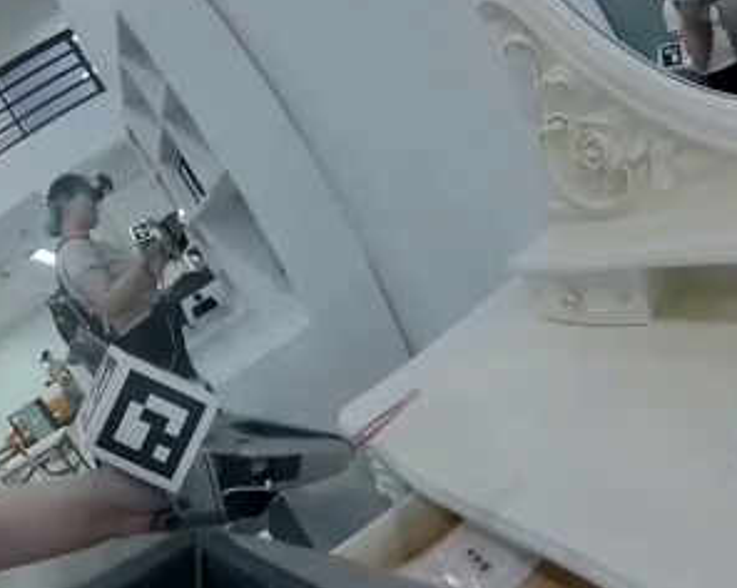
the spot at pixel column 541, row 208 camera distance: 684 millimeters
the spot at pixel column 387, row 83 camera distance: 780 millimeters
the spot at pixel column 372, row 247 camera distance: 1160 millimeters
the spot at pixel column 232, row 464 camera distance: 208 millimeters
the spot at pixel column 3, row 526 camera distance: 137 millimeters
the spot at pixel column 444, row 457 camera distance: 403 millimeters
